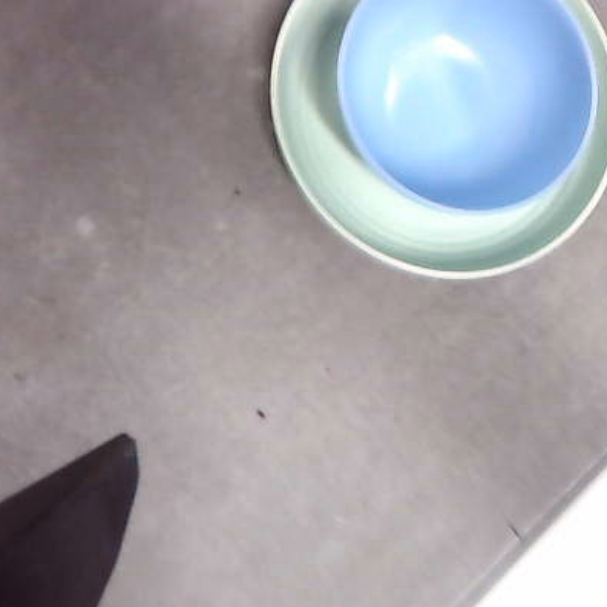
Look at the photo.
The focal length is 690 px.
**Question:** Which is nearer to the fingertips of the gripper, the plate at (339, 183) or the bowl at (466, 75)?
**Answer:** the plate

